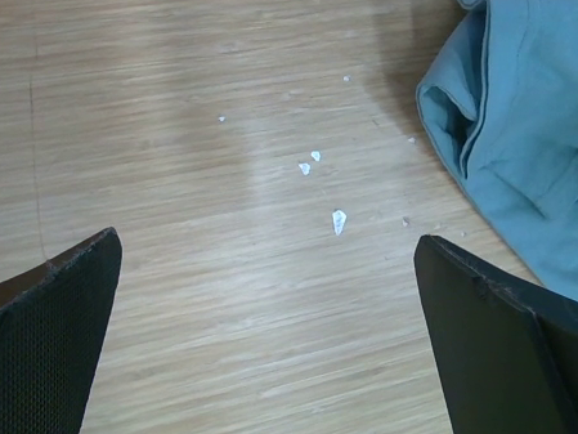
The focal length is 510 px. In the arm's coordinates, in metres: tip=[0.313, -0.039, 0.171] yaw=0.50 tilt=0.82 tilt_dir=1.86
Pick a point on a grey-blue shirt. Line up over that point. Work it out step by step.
Grey-blue shirt: pixel (565, 125)
Where the gripper would land: (216, 188)
Offset right in the picture ≈ 0.224 m
Offset up in the picture ≈ 0.039 m
Picture right, in the arm's axes = (cos(yaw), sin(yaw)) = (cos(0.50), sin(0.50)) = (0.878, 0.479)
Picture up, in the arm's axes = (-sin(yaw), cos(yaw)) = (-0.479, 0.878)
Move = offset right × picture right + offset up × picture up = 0.224 × (0.878, 0.479) + 0.039 × (-0.479, 0.878) = (0.178, 0.142) m
Target = tip + move = (0.313, -0.039) + (0.178, 0.142) = (0.491, 0.103) m
Length of the move = √(0.178² + 0.142²) = 0.228 m
Lined up before the move (within 0.02 m)? 0.228 ≥ 0.02, so no
